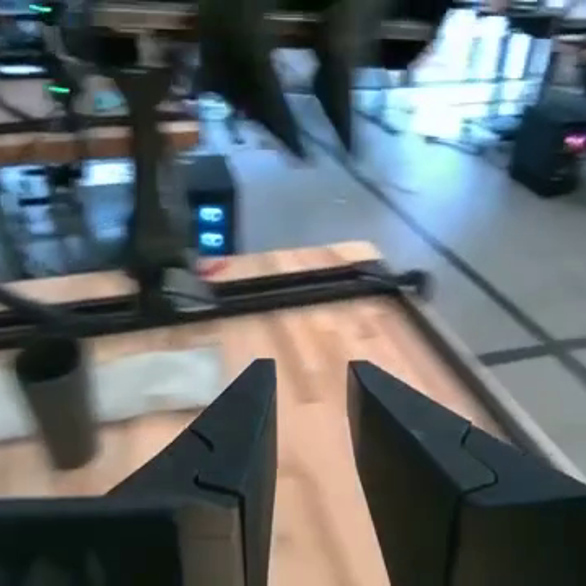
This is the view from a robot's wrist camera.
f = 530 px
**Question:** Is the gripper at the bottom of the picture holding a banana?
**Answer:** No, it's empty

**Question:** How big is the black cup at (61, 399) along its longest side in metres?
**Answer:** 0.141

**Question:** How wide is the black cup at (61, 399), so I know how far to open the claw in metres?
**Answer:** 0.057

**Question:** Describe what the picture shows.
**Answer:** A black two-fingered gripper is open over a light wooden tabletop with a dark cup and a white cloth-like item on the left, and a blurry room with equipment and a grey floor behind.

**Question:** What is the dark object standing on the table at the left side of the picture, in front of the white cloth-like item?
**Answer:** A dark cup

